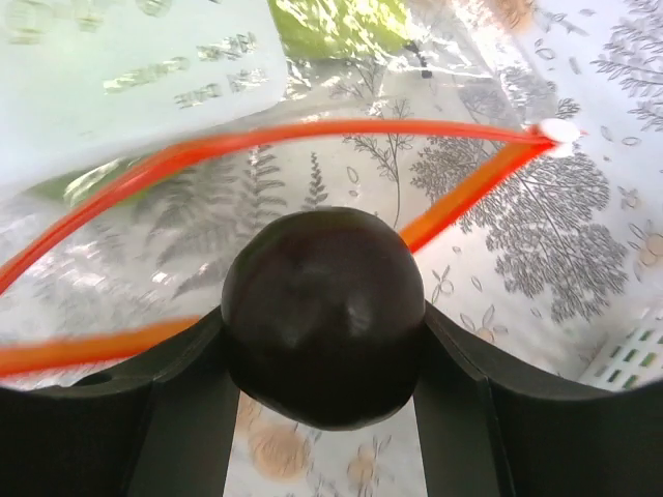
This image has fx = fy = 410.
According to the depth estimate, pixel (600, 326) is 20 cm from the camera.
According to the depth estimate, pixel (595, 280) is 20 cm from the camera.
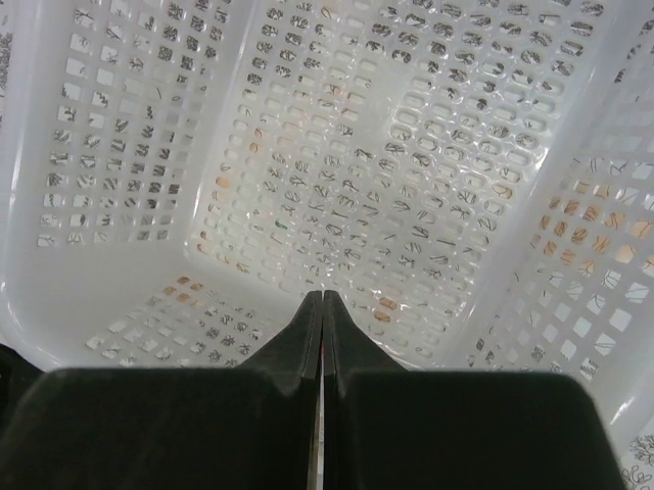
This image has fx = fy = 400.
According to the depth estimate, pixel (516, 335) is 21 cm from the camera.
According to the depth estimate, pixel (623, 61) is 19 cm from the camera.
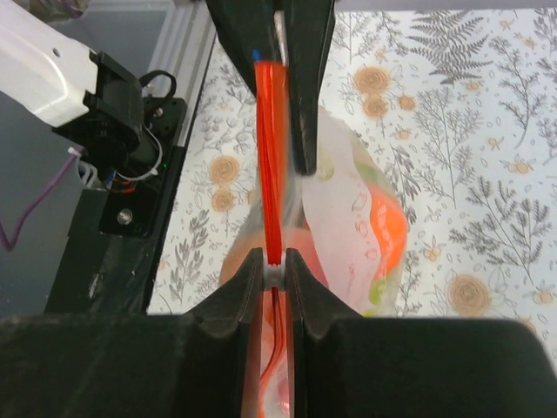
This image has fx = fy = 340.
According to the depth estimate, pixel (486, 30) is 44 cm from the camera.
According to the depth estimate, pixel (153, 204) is 42 cm from the camera.
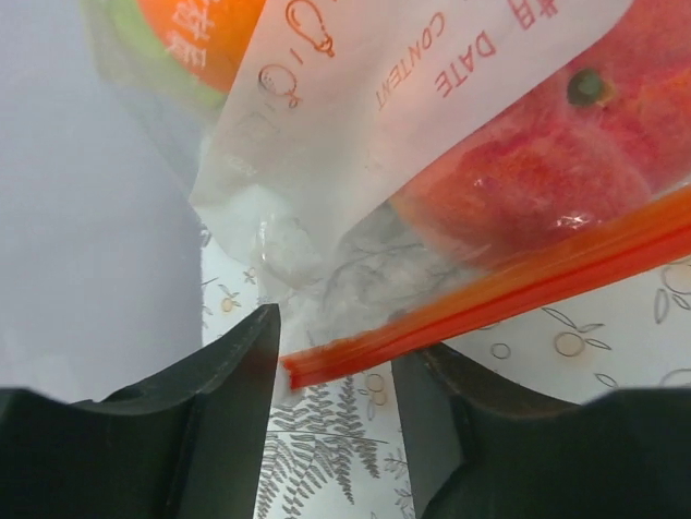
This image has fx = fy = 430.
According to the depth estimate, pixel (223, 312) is 25 cm from the camera.
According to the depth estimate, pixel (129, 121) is 27 cm from the camera.
